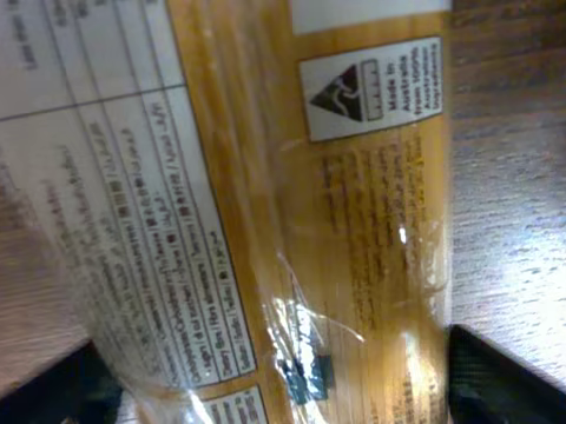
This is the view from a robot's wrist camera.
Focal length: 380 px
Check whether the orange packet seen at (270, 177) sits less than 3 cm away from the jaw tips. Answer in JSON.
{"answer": false}

